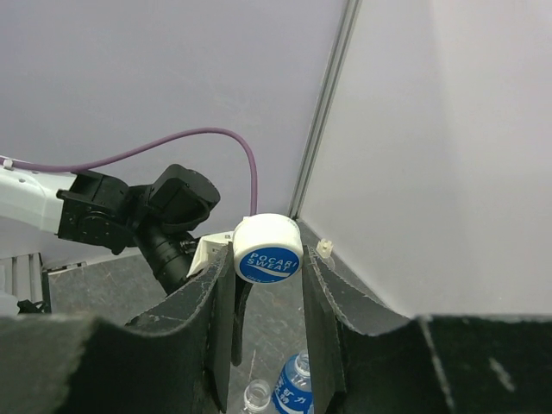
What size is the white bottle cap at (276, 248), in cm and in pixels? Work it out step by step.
Real span ~ 2.7 cm
Edges: (233, 248), (302, 248)
Apparent span = 302 - 233 = 69 px
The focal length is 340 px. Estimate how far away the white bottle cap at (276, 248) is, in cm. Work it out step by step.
Distance = focal length * real span / apparent span = 340 * 2.7 / 69 = 13.3 cm
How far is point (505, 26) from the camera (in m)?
0.581
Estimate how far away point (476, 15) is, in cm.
61.4
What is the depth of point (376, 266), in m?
0.906
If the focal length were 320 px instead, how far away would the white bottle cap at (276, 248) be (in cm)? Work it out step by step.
Distance = focal length * real span / apparent span = 320 * 2.7 / 69 = 12.5 cm
